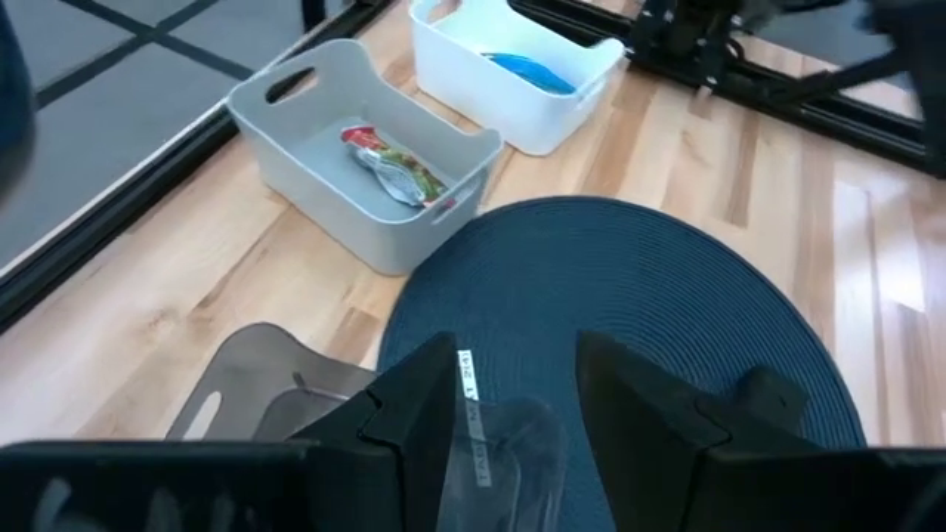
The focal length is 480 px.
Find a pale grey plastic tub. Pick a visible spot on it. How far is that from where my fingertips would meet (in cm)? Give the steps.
Where the fingertips would meet: at (521, 354), depth ~ 11.0 cm
Pale grey plastic tub: at (392, 234), depth ~ 33.3 cm
Forward = object depth - fingertip depth = 33.3 - 11.0 = 22.3 cm
Right of the fingertips ~ -6.9 cm
Down from the fingertips ~ -4.4 cm
Distance = sqrt(forward**2 + right**2 + down**2) = sqrt(22.3**2 + (-6.9)**2 + (-4.4)**2) = 23.8 cm
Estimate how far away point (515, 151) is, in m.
0.499
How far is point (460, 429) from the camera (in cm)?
33.3
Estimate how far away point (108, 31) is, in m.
1.782
